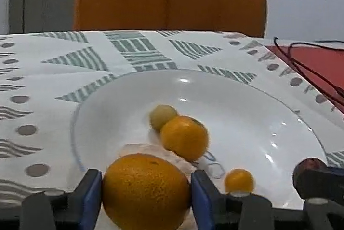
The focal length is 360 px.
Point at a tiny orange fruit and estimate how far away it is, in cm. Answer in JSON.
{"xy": [239, 181], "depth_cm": 25.4}
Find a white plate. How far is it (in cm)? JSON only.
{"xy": [268, 104], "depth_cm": 33.6}
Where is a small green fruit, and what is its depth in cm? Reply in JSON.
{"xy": [163, 115], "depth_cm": 31.0}
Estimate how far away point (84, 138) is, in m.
0.260
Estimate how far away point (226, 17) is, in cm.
83.0
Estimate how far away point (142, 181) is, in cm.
12.7
